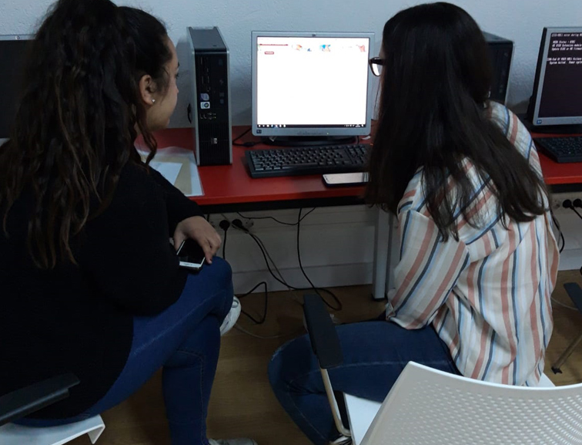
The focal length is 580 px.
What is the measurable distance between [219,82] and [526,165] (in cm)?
90

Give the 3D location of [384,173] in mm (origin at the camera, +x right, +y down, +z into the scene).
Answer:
(207, -107, 1285)

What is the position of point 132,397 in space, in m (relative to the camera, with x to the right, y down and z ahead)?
(-0.51, 0.57, 1.88)

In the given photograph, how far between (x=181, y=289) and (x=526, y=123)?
57.1 inches

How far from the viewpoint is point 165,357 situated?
1.26m

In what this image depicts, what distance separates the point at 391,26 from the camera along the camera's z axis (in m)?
1.23

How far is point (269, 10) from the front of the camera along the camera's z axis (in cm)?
199

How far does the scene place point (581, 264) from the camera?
102 inches

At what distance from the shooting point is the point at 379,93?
130 centimetres

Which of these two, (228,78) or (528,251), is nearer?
(528,251)

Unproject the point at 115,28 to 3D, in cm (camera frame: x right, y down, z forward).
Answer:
(-32, -35, 105)

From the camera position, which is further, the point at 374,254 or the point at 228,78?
the point at 374,254

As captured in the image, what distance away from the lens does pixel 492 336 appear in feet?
3.93

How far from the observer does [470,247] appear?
3.66 ft

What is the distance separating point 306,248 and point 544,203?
4.17ft

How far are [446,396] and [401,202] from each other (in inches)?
17.7

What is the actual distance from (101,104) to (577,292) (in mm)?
1075

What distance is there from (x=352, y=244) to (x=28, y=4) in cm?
145

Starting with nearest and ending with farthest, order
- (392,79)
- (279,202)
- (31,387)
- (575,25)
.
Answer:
(31,387), (392,79), (279,202), (575,25)

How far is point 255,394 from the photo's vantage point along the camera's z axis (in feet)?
6.20

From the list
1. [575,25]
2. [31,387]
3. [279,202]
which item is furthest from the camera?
[575,25]

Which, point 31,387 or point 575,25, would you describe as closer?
point 31,387

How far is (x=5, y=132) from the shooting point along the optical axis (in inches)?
70.3
